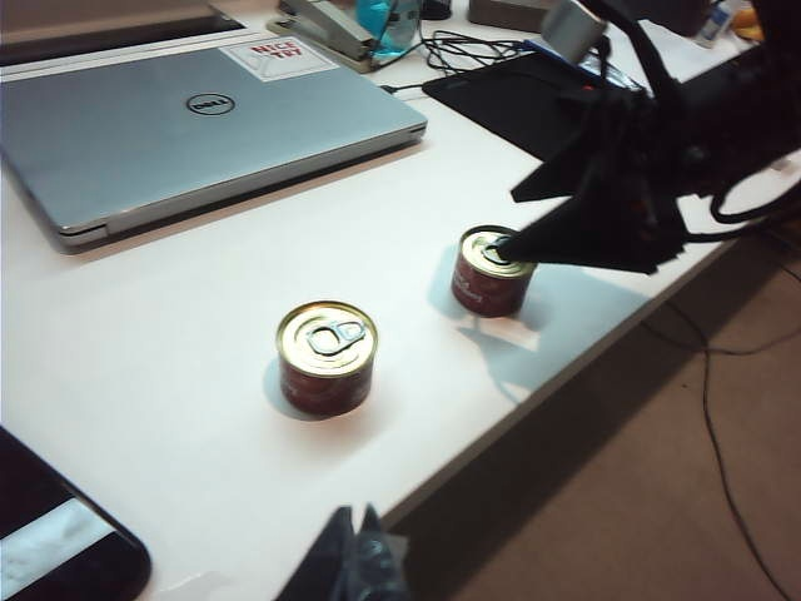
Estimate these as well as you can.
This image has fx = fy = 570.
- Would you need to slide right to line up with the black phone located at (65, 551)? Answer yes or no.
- no
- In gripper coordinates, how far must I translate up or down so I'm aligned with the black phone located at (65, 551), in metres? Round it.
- down 0.13 metres
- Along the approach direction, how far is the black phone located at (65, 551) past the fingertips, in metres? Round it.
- roughly 0.09 metres
